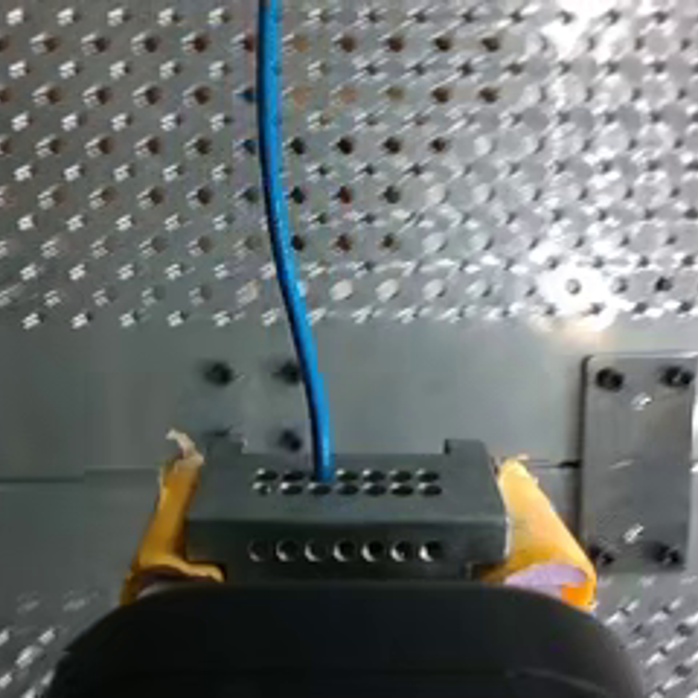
Seen from the camera, the bolted plate lies at a depth of 15.3 inches.
For the bolted plate, the width is 1.9 inches.
Based on the photo, the length of the bolted plate is estimated at 3.9 inches.
